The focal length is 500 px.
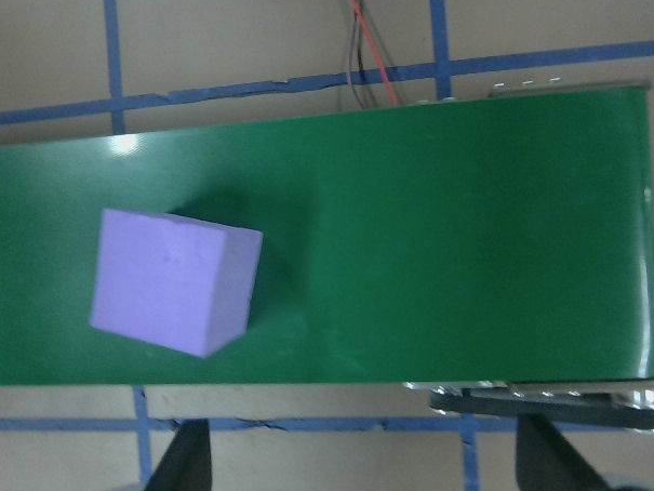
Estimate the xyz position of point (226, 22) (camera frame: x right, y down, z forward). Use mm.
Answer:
(-72, -160, 357)

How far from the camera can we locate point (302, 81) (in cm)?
35.1

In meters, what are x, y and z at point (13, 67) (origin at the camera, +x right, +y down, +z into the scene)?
(-0.243, -0.138, 0.385)

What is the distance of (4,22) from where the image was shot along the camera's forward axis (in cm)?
38.4

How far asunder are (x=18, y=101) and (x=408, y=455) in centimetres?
39.6

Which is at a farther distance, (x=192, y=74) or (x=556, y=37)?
(x=192, y=74)

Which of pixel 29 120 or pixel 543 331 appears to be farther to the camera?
pixel 29 120

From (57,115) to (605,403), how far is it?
41.6cm

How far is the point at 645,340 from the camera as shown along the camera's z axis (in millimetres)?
255

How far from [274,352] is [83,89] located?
0.25 meters

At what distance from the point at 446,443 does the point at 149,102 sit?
1.065 ft

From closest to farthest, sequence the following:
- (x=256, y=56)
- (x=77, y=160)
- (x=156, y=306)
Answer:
(x=156, y=306) → (x=77, y=160) → (x=256, y=56)

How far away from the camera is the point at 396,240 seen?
10.83 inches

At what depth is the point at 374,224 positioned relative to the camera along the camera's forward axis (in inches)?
10.90

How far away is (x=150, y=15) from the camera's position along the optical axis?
0.37 metres

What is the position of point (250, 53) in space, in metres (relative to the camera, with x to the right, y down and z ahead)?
(-0.055, -0.137, 0.355)

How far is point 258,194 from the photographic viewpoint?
0.941 ft

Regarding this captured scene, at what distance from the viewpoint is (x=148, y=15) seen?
1.200 feet

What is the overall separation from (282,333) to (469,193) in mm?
129

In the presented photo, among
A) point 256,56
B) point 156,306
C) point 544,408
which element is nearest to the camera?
point 156,306

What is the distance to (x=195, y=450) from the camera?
12.9cm

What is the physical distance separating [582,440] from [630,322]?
0.12 m
